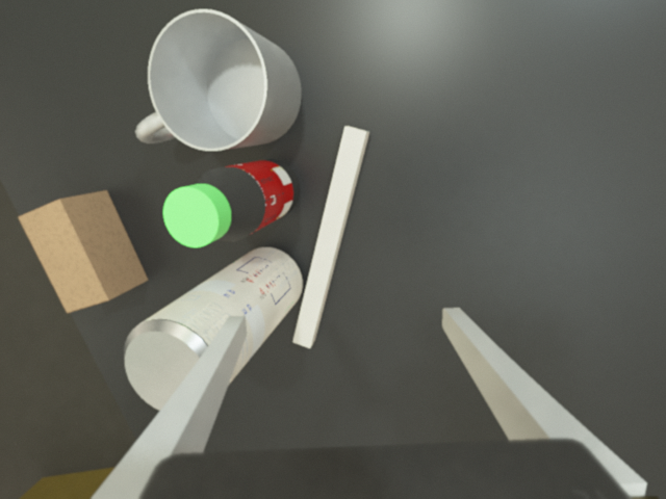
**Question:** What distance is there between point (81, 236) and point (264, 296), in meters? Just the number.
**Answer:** 0.157

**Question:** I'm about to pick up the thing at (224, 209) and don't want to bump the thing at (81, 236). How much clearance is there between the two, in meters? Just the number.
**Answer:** 0.117

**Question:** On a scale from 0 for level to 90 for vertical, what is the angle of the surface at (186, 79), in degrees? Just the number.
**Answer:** 89

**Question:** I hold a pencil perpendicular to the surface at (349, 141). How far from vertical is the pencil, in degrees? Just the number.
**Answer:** 0

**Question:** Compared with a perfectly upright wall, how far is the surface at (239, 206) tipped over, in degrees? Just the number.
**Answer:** 21

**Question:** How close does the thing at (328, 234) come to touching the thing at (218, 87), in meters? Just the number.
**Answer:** 0.036

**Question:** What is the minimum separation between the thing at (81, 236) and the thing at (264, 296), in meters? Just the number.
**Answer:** 0.088

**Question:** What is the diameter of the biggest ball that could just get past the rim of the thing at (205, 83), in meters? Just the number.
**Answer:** 0.069

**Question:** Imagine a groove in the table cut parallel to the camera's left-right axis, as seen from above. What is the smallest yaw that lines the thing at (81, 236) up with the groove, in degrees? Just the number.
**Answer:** 70

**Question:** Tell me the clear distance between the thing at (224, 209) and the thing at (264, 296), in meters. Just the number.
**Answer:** 0.023

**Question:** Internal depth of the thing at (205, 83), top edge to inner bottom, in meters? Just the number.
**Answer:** 0.058

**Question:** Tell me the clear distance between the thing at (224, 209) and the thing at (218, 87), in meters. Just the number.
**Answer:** 0.009

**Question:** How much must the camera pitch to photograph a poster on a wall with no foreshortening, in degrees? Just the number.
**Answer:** 69

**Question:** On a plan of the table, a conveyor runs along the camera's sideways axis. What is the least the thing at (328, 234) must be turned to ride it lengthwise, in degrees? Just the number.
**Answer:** 76

